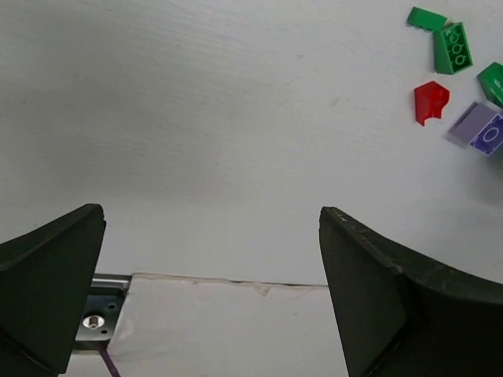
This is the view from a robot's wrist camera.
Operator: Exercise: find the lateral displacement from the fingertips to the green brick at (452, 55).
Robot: I need to move sideways to line up with the green brick at (452, 55), and the move is 16.6 centimeters right.
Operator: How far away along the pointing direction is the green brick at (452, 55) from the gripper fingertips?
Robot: Depth-wise, along the approach, the green brick at (452, 55) lies in front of the fingers by 15.5 centimeters.
